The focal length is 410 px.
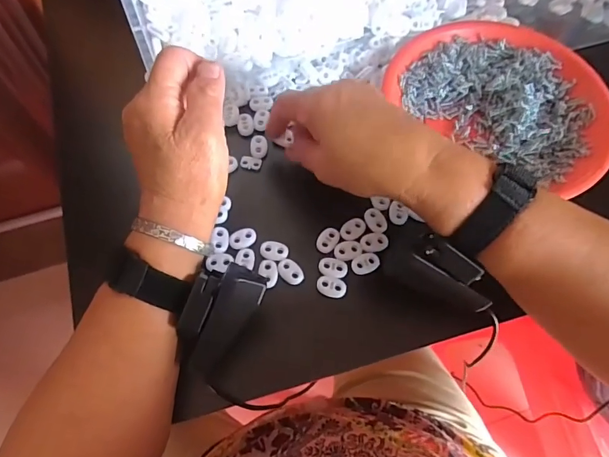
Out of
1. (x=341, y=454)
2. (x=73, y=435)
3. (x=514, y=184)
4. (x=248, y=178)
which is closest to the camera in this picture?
(x=73, y=435)

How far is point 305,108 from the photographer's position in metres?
0.29

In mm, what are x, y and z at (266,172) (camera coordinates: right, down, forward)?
(-35, -50, 371)

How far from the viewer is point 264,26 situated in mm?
381

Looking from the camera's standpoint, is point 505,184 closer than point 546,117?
Yes

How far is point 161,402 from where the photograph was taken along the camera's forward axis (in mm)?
253

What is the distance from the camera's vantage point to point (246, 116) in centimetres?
38.5

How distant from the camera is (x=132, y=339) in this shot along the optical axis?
0.795 feet

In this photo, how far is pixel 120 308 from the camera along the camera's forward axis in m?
0.24

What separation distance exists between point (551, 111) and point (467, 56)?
91 millimetres

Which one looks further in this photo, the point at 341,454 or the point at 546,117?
the point at 546,117

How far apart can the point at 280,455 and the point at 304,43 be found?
1.205 feet

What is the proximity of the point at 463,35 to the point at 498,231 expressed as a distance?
0.801ft

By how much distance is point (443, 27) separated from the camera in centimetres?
41.2

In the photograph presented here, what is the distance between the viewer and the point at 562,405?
59.8 centimetres

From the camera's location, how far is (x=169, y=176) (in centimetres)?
24.1

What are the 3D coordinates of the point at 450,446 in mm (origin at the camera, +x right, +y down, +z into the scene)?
(118, 180, 351)

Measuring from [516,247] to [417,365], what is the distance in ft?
1.14

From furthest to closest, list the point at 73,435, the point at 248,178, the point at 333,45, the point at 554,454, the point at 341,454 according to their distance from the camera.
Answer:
the point at 554,454
the point at 333,45
the point at 248,178
the point at 341,454
the point at 73,435

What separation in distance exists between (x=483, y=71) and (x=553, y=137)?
8.7 centimetres

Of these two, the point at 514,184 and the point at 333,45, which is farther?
the point at 333,45

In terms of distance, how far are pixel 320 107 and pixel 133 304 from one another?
17.8cm

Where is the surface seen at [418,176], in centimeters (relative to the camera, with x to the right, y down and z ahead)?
(7.0, -3.2, 26.6)
